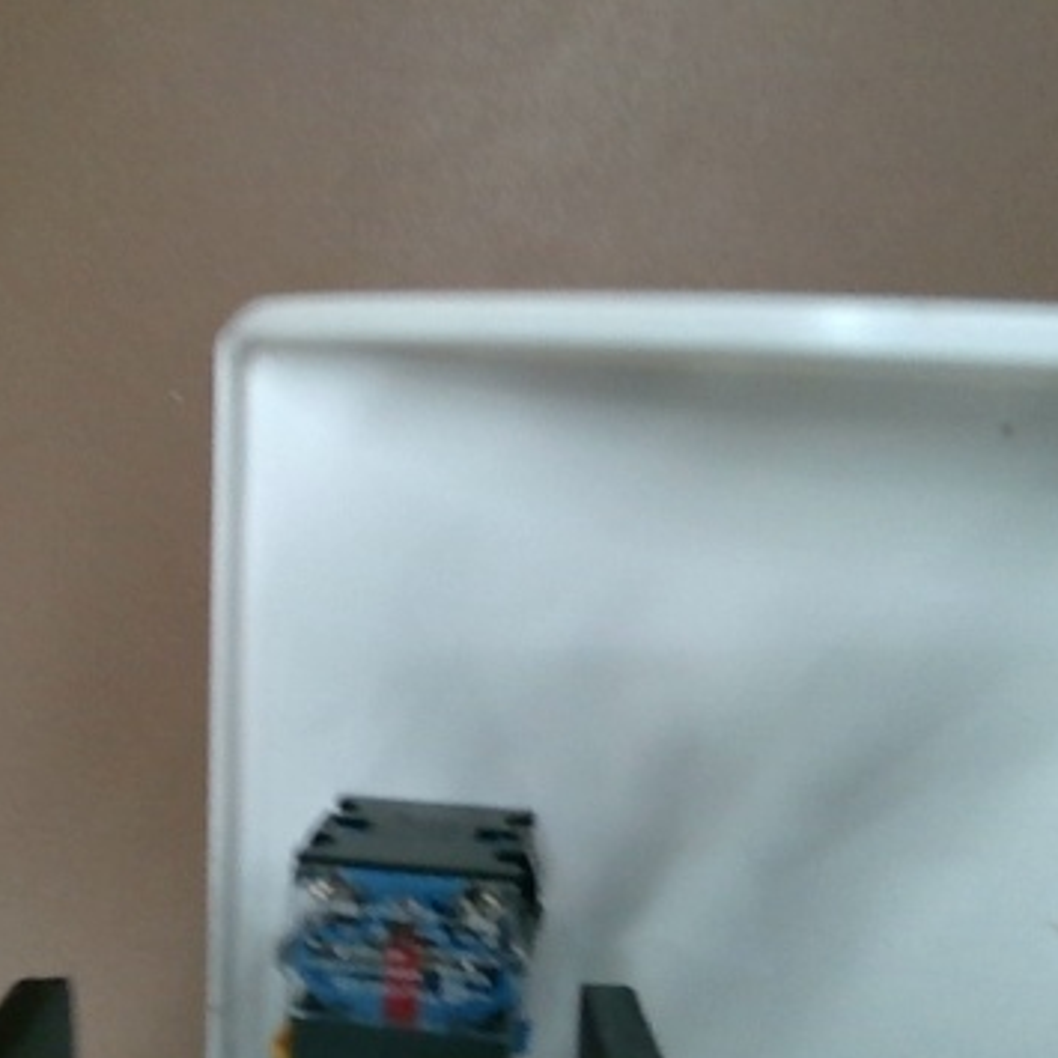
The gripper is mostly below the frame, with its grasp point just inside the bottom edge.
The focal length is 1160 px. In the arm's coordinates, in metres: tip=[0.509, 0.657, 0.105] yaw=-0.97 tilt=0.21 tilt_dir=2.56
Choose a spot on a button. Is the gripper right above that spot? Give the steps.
Button: pixel (403, 1029)
Where the gripper would land: (349, 1004)
Error right in the image ≈ 0.008 m
Error up in the image ≈ -0.002 m
Image right, in the arm's axes = (cos(yaw), sin(yaw)) = (cos(-0.97), sin(-0.97)) = (0.565, -0.825)
Image up, in the arm's axes = (-sin(yaw), cos(yaw)) = (0.825, 0.565)
Move = error right × image right + error up × image up = 0.008 × (0.565, -0.825) + (-0.002) × (0.825, 0.565) = (0.003, -0.008) m
New position = tip + move = (0.509, 0.657) + (0.003, -0.008) = (0.512, 0.649) m
Distance to move = √(0.003² + (-0.008)²) = 0.009 m
Lined up (within 0.02 m)? 0.009 < 0.02, so yes
